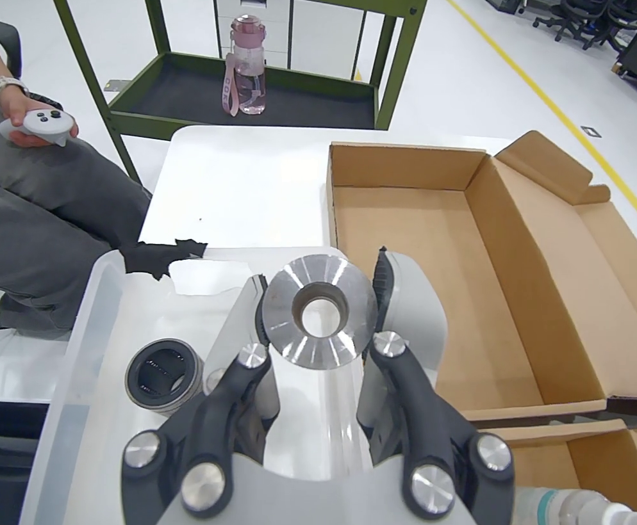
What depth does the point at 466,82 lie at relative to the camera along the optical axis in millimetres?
2046

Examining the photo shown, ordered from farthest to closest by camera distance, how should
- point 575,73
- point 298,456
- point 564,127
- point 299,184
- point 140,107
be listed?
1. point 575,73
2. point 564,127
3. point 140,107
4. point 299,184
5. point 298,456

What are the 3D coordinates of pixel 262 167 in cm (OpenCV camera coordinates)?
(-8.3, -13.9, 45.8)

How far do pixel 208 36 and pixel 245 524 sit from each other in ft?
9.07

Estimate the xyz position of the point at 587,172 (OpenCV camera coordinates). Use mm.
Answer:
(399, -135, 423)

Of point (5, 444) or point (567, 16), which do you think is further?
point (567, 16)

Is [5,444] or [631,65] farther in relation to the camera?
[631,65]

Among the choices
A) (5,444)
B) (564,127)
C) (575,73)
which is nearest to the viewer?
(5,444)

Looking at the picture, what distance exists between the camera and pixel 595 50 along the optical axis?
291.3 cm

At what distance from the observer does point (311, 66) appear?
1.85 metres

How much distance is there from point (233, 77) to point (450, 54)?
7.279ft

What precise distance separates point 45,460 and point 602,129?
286.7 cm

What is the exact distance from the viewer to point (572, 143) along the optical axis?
172.0cm

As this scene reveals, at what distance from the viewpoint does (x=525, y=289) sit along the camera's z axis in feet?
1.04

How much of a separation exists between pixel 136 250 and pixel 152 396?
4.33 inches

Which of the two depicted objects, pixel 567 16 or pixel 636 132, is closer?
pixel 636 132

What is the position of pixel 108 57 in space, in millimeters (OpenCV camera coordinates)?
(-1300, -1266, 1910)

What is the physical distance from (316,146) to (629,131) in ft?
8.98

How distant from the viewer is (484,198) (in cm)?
39.9

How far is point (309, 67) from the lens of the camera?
185.1 cm

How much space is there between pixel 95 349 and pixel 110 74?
2212 mm

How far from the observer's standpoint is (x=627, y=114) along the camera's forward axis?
2.11 metres

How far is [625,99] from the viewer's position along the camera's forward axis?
7.453 feet
